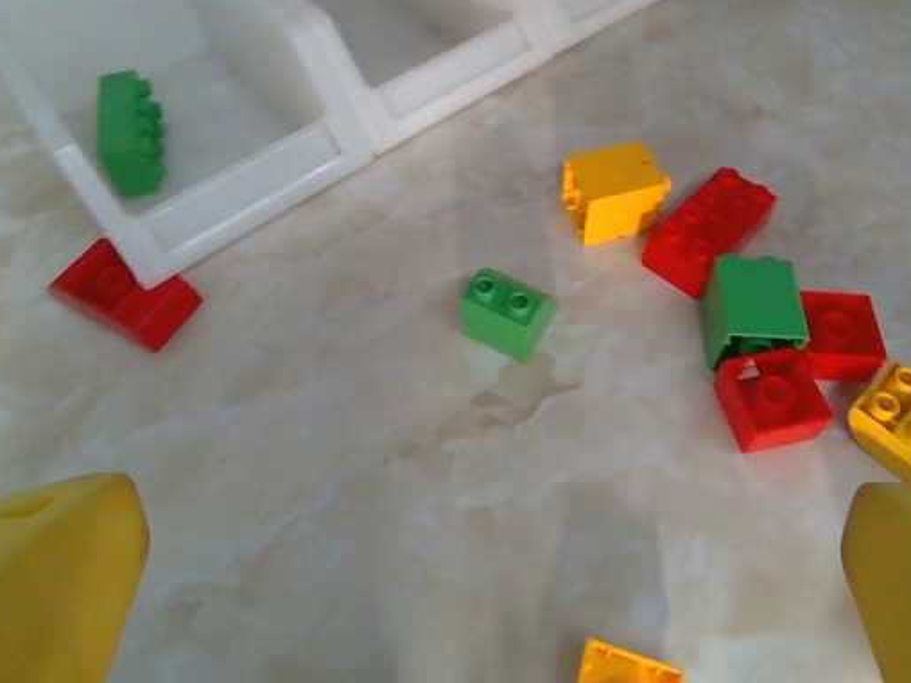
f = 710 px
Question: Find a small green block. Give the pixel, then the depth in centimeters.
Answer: [508, 312], 28.4 centimetres

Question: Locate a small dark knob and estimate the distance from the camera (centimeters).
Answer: I don't see a small dark knob.

